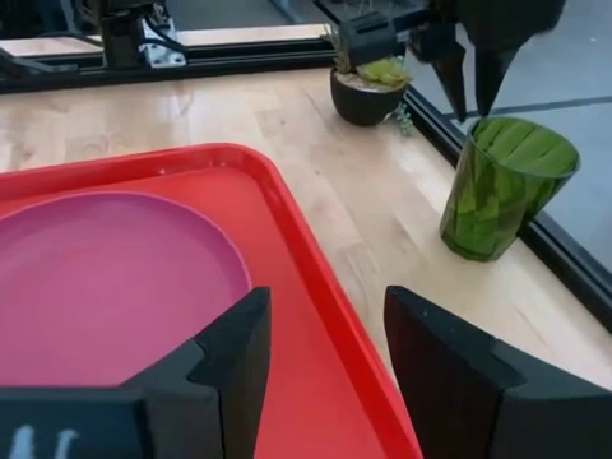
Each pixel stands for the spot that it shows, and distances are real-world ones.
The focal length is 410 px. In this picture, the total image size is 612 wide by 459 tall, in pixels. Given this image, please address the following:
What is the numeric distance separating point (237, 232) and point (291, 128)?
0.671ft

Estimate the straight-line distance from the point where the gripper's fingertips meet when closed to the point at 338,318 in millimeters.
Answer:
221

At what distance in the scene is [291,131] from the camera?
537 millimetres

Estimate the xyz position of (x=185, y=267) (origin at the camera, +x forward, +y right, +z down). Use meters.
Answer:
(0.348, -0.103, 0.032)

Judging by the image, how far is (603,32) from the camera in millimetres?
3464

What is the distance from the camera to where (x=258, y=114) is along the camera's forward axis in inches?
22.07

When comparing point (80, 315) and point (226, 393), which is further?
point (80, 315)

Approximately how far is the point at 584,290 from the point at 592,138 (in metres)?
2.375

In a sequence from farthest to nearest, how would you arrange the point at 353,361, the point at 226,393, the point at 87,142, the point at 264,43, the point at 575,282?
the point at 264,43 > the point at 87,142 > the point at 575,282 > the point at 353,361 > the point at 226,393

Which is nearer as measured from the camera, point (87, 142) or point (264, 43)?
point (87, 142)

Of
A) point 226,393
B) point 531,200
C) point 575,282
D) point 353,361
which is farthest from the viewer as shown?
point 575,282

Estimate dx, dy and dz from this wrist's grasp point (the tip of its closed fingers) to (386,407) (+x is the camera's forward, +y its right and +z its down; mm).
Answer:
(166, 48, 99)

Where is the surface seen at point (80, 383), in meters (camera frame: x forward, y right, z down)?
(0.275, -0.156, 0.106)

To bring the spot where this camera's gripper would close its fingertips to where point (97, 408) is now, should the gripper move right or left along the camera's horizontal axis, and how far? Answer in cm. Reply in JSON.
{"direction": "left", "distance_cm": 2.3}

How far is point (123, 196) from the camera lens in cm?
36.7

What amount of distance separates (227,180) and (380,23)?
22.6 cm

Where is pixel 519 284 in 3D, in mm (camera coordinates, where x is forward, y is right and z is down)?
(388, 196, 51)

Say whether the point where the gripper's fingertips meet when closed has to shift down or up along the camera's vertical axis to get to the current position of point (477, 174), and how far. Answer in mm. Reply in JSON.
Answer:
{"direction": "up", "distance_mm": 66}

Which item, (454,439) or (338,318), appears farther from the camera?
(338,318)

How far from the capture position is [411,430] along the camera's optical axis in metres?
0.263

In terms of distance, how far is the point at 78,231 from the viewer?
1.166 feet

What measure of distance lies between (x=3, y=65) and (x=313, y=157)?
1.409ft

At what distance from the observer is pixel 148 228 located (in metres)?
0.365

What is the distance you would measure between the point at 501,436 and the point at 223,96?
593 mm

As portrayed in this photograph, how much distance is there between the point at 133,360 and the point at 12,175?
0.241 m

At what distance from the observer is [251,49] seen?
66.5cm

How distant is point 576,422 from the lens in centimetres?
4.5
